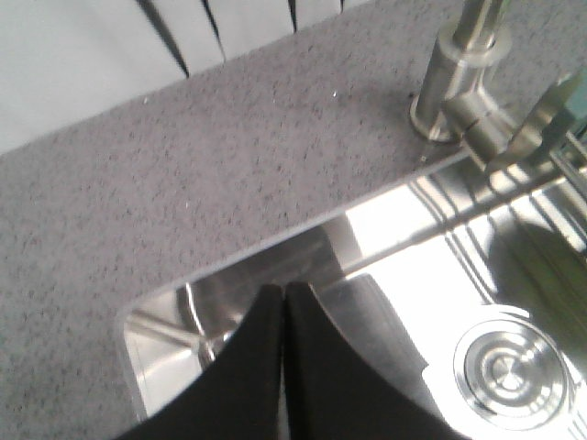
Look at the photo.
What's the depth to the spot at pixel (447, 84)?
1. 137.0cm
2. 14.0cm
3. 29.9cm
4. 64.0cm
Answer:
3
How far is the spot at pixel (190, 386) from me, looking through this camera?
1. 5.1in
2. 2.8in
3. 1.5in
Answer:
2
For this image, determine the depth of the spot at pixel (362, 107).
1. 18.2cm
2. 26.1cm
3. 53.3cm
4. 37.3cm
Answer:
4
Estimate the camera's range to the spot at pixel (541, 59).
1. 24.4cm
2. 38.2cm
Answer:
2
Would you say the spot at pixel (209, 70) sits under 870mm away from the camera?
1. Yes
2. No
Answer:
1
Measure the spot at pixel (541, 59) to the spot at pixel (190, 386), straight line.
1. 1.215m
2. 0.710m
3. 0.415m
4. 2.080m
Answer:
3
